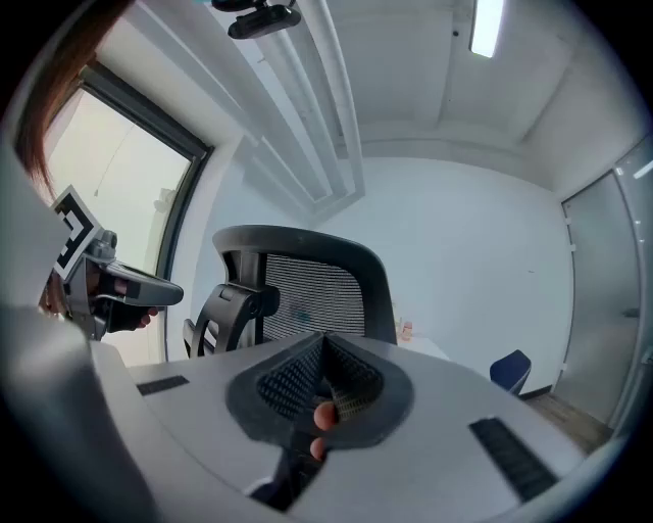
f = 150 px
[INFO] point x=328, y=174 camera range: 1.15 m
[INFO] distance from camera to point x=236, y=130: 0.55 m
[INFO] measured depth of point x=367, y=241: 1.32 m
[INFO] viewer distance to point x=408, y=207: 1.27 m
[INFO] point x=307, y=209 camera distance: 1.44 m
